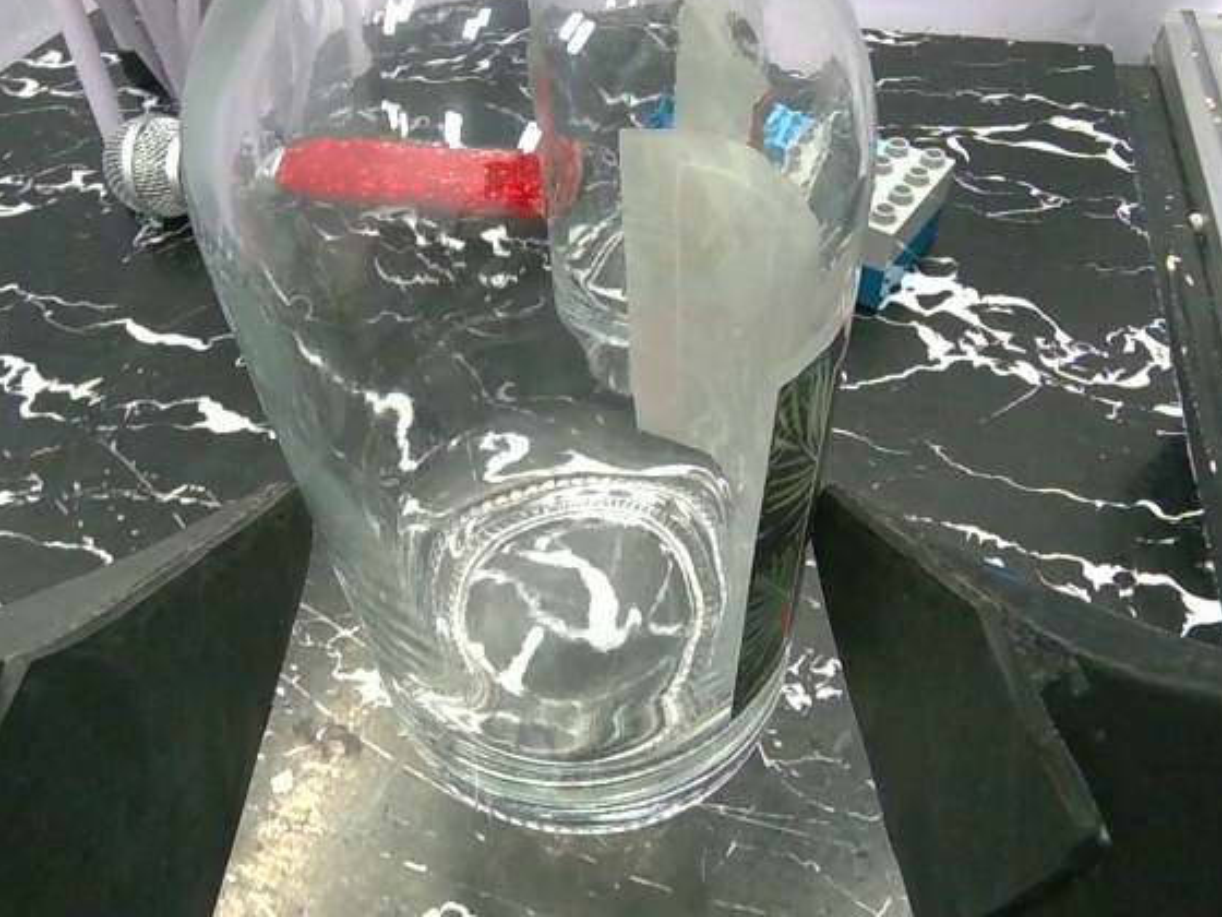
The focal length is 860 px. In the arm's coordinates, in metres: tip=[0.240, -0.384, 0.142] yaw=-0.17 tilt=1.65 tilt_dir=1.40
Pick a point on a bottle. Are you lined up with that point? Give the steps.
Bottle: at (529, 132)
Where the gripper would land if it went straight down: (598, 781)
Error right in the image ≈ 0.003 m
Error up in the image ≈ -0.019 m (measured in the arm's xy plane; from this camera angle, the point appears above the landing spot)
Image right, in the arm's axes = (cos(yaw), sin(yaw)) = (cos(-0.17), sin(-0.17)) = (0.986, -0.169)
Image up, in the arm's axes = (-sin(yaw), cos(yaw)) = (0.169, 0.986)
Move = error right * image right + error up * image up = 0.003 * (0.986, -0.169) + (-0.019) * (0.169, 0.986) = (0.000, -0.019) m
Target = tip + move = (0.240, -0.384) + (0.000, -0.019) = (0.240, -0.403) m
Length of the move = sqrt(0.000^2 + (-0.019)^2) = 0.019 m
Lined up (within 0.02 m)? 0.019 < 0.02, so yes
